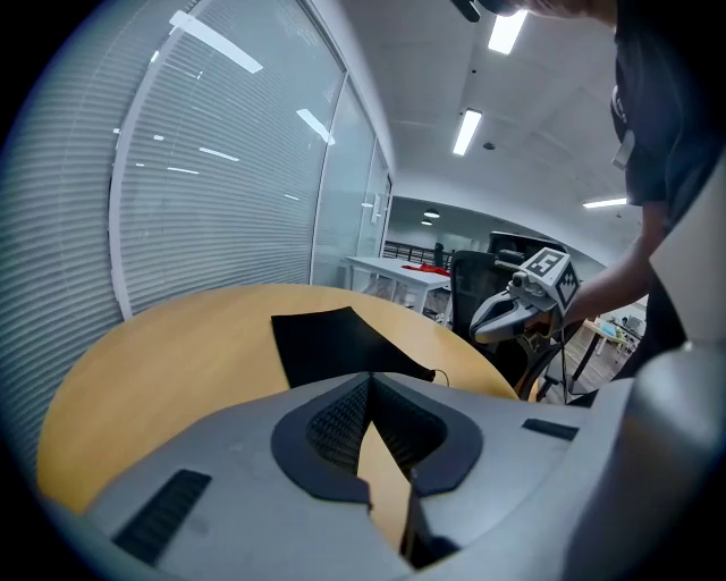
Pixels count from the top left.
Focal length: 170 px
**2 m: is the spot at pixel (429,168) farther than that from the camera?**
yes

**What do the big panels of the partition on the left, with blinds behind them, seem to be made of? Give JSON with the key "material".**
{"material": "glass"}

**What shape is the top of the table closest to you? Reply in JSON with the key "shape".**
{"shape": "round"}

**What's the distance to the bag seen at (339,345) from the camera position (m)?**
0.367 m

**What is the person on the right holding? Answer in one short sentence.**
The person is holding a grey and white handheld device with black-and-white square markers on it.

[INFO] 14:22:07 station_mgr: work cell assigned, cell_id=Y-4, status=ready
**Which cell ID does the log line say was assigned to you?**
Cell Y-4

